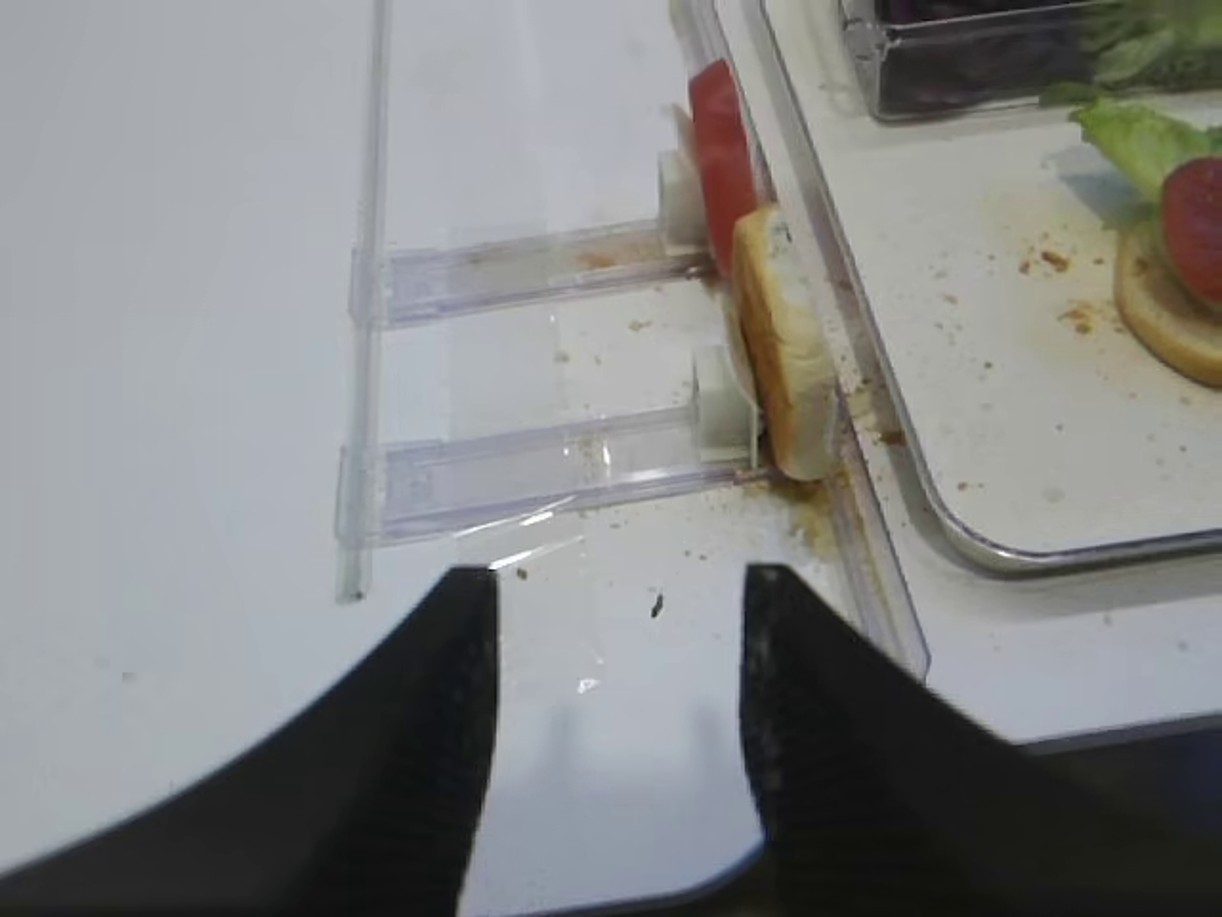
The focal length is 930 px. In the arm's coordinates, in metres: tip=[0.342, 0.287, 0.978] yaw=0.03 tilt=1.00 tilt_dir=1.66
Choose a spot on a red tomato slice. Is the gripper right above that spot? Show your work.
Red tomato slice: at (1194, 186)
Going straight down, the gripper lands at: (668, 876)
Gap right in the picture ≈ 0.193 m
Gap up in the picture ≈ 0.207 m
Picture right, in the arm's axes = (cos(yaw), sin(yaw)) = (cos(0.03), sin(0.03)) = (1.000, 0.030)
Picture up, in the arm's axes = (-sin(yaw), cos(yaw)) = (-0.030, 1.000)
Move = gap right × picture right + gap up × picture up = 0.193 × (1.000, 0.030) + 0.207 × (-0.030, 1.000) = (0.187, 0.213) m
Goal = tip + move = (0.342, 0.287) + (0.187, 0.213) = (0.529, 0.500) m
Distance to move = √(0.187² + 0.213²) = 0.283 m
Lined up (within 0.02 m)? 0.283 ≥ 0.02, so no
